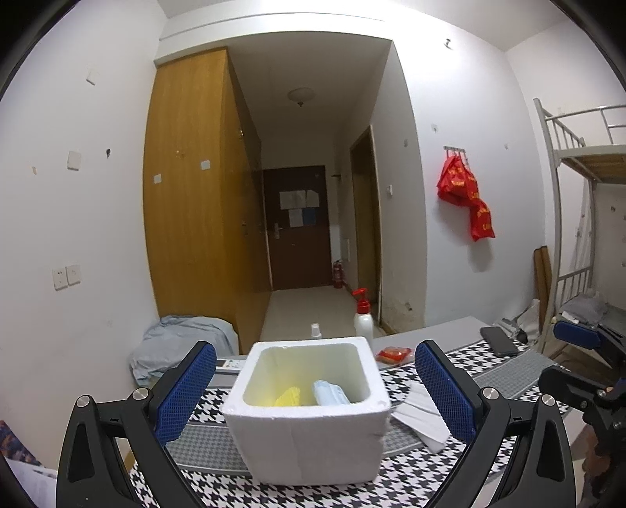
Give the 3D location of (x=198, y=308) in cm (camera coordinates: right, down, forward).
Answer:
(-78.7, 24.4, 148.0)

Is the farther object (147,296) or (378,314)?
(378,314)

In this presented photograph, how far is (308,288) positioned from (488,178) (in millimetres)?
3200

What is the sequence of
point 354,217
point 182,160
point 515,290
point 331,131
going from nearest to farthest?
point 182,160 → point 515,290 → point 354,217 → point 331,131

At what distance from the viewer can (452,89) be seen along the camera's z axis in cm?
123.3

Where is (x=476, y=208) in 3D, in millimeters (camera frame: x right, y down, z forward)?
(1116, -440, 1353)

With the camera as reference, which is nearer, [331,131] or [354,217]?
[354,217]

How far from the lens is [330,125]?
3.199m

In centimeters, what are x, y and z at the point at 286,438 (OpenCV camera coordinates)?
(-3.0, 17.9, 21.3)

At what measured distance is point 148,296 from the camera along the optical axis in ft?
4.388

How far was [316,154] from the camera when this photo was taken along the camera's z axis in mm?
3751

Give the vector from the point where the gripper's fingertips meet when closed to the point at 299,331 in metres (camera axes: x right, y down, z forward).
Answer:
(-0.158, 0.599, 2.359)

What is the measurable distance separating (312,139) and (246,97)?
179.9 cm

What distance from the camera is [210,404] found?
1.389ft

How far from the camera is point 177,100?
1.169 metres

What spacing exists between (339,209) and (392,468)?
3849mm

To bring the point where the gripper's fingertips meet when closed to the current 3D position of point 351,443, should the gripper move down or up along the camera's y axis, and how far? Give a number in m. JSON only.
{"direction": "down", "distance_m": 0.156}

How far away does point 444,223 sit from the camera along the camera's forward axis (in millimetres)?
1418

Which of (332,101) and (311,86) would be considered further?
(332,101)

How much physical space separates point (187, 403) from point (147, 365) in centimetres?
131.2

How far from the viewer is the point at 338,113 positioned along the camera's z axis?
2.739 meters

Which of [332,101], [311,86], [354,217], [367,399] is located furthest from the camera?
[354,217]

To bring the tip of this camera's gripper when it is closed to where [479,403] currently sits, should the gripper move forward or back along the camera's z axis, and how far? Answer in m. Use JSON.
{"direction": "back", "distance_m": 0.071}

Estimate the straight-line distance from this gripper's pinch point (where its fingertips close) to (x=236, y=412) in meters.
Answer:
0.162

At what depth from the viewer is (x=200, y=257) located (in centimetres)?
141.8

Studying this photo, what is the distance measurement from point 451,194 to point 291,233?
116.04 inches

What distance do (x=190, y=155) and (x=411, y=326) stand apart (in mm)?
2007
